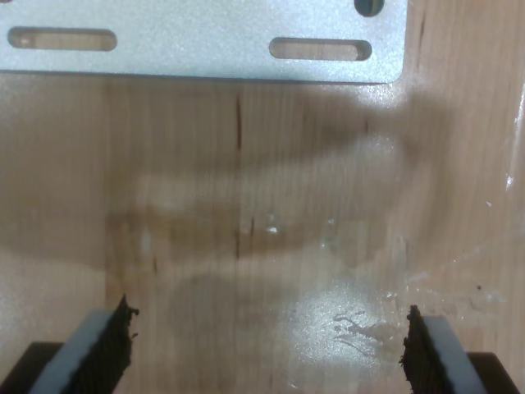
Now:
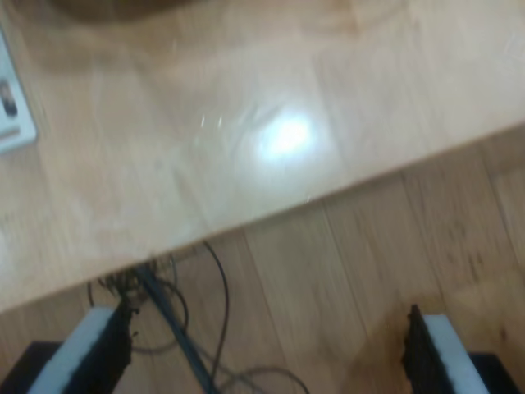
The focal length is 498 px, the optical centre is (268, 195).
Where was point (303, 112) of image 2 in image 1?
out of view
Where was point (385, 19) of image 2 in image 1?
out of view
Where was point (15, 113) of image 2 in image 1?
out of view
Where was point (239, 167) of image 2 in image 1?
out of view
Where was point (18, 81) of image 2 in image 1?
out of view
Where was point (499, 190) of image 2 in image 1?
out of view
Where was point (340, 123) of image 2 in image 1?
out of view
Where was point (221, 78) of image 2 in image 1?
out of view
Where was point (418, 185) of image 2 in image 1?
out of view
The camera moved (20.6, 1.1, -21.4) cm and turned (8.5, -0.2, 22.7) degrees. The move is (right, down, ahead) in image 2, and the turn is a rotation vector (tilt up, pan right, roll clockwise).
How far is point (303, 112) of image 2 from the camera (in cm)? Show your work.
In image 1: out of view, so can't triangulate
Depth ~ 39.2 cm
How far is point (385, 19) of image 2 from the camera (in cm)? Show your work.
In image 1: out of view, so can't triangulate
Depth ~ 39.3 cm
